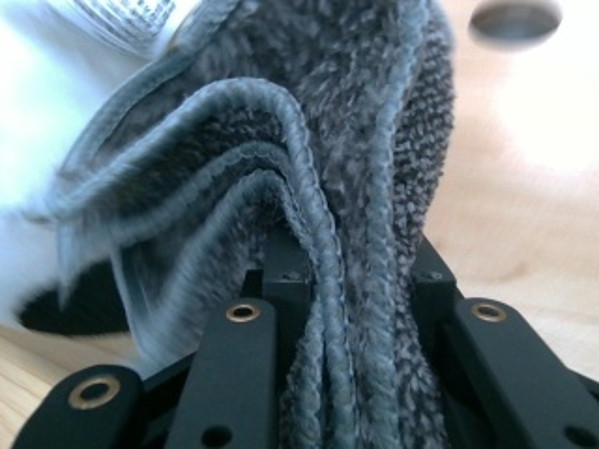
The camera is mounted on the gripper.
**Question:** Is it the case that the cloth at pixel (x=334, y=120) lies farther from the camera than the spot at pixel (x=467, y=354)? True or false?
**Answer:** true

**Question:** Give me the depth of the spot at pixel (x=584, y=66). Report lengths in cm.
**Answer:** about 20.6 cm

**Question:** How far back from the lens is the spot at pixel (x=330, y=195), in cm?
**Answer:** about 8.3 cm

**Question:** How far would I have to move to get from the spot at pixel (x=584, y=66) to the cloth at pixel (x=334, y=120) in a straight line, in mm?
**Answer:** about 195 mm

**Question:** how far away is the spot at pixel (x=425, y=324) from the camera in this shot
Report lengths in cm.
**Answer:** about 7.5 cm

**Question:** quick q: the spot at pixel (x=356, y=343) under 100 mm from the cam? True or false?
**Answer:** true

